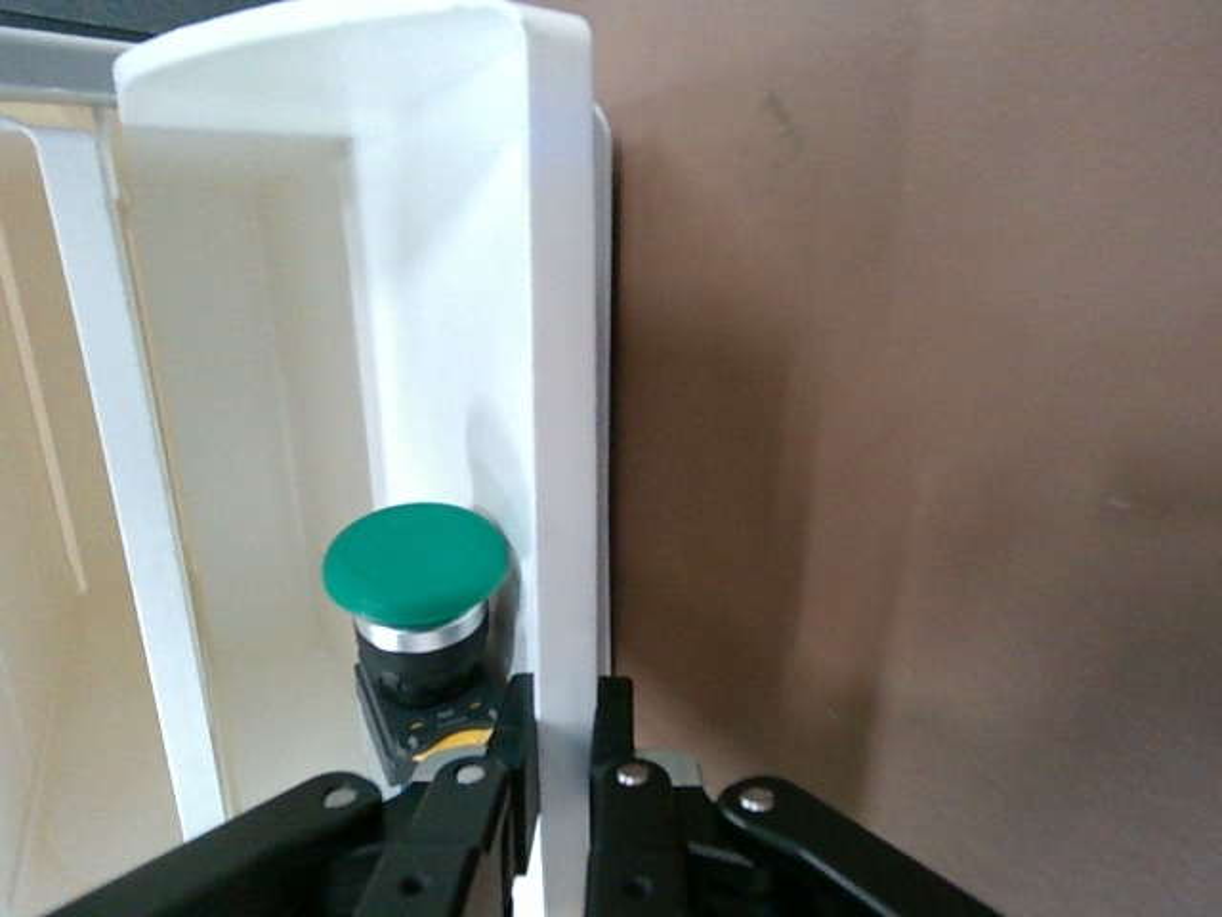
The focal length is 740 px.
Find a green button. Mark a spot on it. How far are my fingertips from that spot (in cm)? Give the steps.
Where the fingertips would meet: pixel (570, 746), depth ≈ 16.4 cm
Green button: pixel (413, 564), depth ≈ 15.2 cm
Forward = object depth - fingertip depth = 15.2 - 16.4 = -1.2 cm
Right of the fingertips ≈ -3.1 cm
Down from the fingertips ≈ -4.2 cm
Total distance = √(forward² + right² + down²) = √((-1.2)² + (-3.1)² + (-4.2)²) = 5.4 cm
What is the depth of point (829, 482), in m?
0.192
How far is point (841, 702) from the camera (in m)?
0.198
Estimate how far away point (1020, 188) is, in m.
0.140
